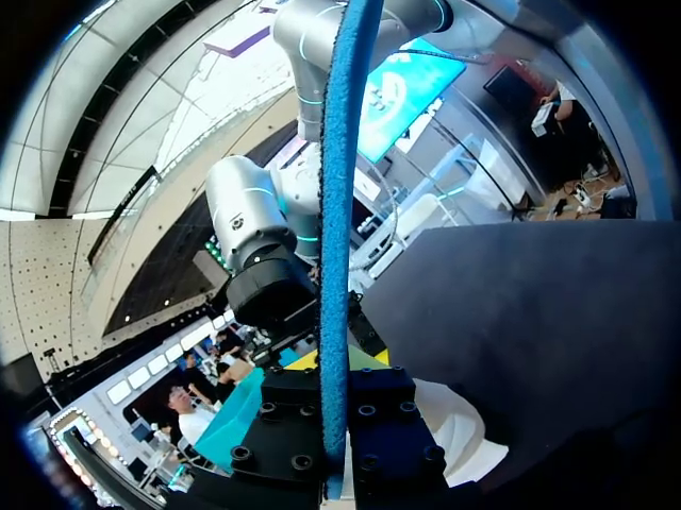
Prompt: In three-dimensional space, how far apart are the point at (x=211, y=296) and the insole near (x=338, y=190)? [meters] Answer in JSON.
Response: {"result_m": 8.14}

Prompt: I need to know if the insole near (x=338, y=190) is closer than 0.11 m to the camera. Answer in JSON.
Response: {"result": true}

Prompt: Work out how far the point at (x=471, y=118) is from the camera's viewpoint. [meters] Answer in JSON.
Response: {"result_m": 1.23}

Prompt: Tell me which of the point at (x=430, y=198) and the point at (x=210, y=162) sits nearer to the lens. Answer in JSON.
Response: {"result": "point at (x=430, y=198)"}

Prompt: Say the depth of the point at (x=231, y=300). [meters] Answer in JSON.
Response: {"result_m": 0.17}

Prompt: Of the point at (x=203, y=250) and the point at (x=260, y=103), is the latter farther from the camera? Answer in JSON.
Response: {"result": false}

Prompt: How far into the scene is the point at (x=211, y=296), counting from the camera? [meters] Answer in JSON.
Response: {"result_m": 6.80}

